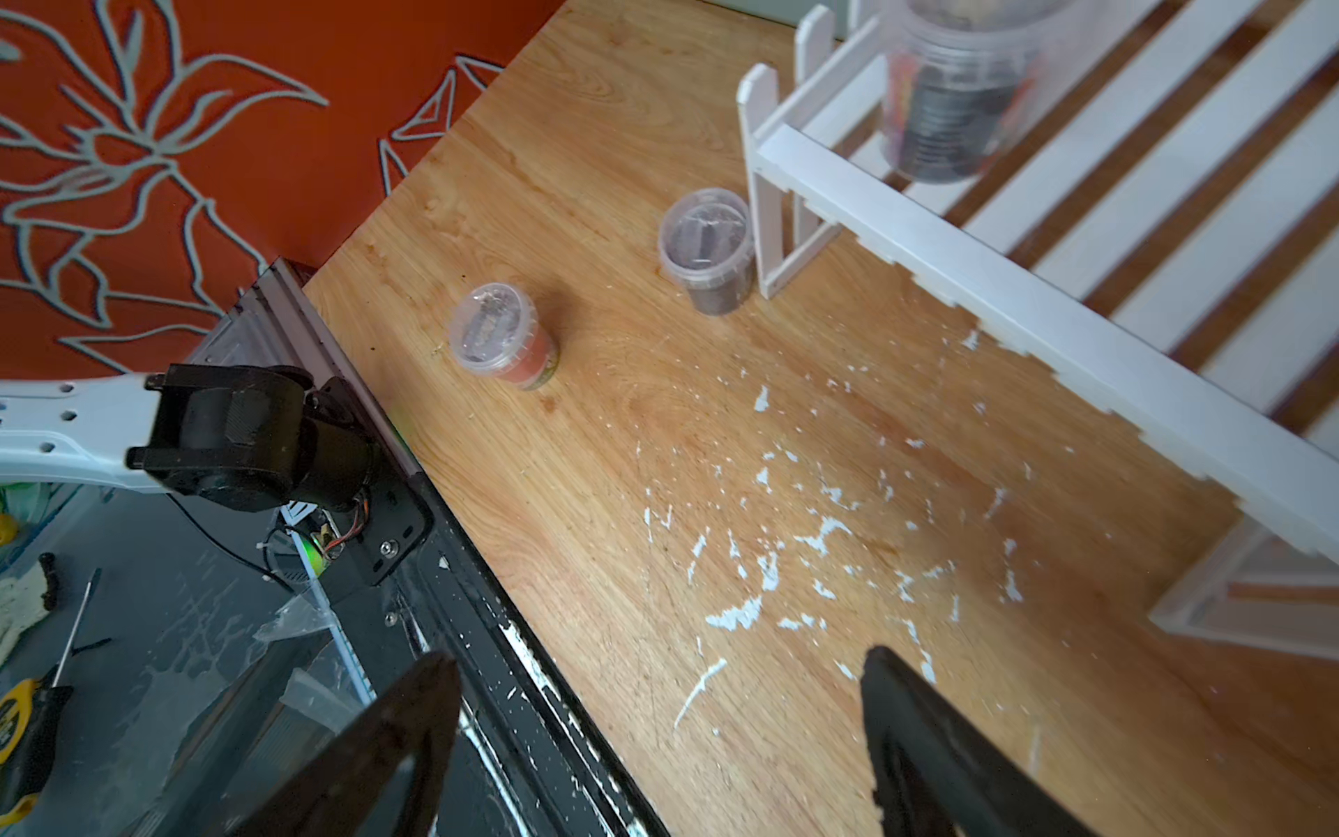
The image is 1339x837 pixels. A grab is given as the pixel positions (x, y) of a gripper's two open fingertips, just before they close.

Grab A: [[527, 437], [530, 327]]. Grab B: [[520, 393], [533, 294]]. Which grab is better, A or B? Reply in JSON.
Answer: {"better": "B", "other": "finger_hits_object"}

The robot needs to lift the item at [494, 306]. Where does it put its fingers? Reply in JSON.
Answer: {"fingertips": [[474, 391], [545, 299]]}

